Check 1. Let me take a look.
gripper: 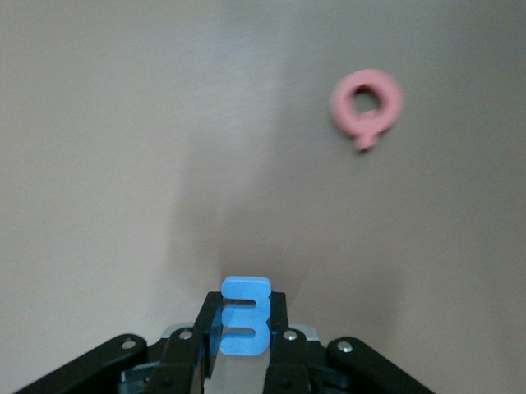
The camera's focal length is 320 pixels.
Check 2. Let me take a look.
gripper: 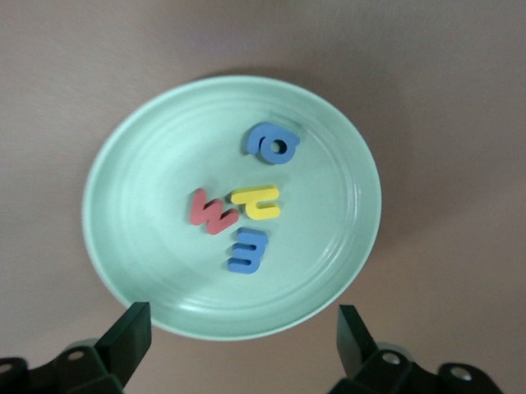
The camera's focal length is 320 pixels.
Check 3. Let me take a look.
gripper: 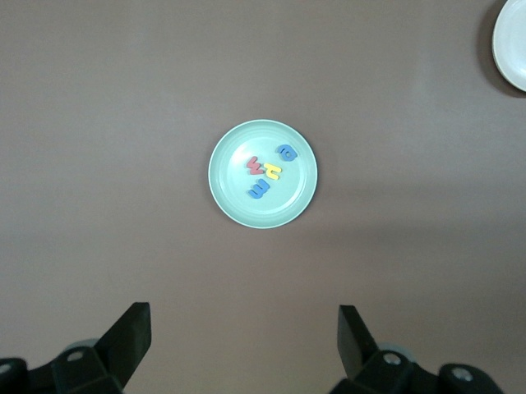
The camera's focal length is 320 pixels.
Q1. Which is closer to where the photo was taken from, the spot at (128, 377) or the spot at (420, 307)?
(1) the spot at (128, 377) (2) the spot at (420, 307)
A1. (1)

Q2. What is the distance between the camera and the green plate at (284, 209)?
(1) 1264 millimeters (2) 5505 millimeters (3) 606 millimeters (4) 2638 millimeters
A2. (3)

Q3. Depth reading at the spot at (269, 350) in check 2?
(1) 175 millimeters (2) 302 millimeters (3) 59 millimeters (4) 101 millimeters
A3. (2)

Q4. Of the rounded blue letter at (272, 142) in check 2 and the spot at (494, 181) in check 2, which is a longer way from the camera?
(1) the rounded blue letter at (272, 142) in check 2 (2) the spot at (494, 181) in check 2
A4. (2)

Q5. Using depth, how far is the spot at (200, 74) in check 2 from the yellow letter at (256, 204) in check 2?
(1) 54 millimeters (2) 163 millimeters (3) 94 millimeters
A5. (3)

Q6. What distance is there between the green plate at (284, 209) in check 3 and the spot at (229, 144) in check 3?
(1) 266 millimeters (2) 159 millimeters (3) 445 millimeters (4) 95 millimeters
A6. (2)

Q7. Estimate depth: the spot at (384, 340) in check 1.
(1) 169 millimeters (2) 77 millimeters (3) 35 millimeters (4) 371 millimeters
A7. (1)

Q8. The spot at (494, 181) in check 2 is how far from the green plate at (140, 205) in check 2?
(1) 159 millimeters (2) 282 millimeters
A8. (2)

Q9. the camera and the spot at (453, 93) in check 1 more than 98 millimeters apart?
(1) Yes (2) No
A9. (1)

